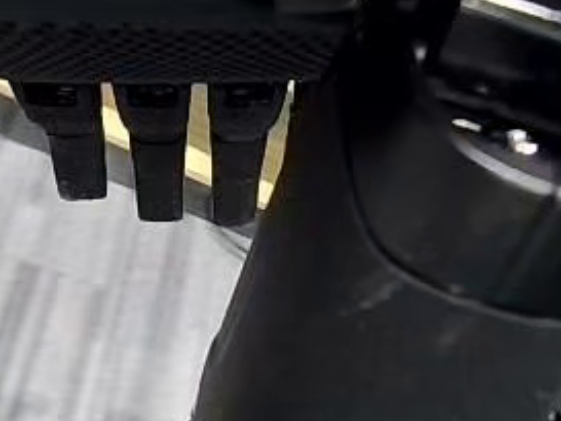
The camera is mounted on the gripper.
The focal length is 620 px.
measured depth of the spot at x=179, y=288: 31.8in
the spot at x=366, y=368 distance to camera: 2.7in
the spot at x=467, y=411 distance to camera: 2.7in
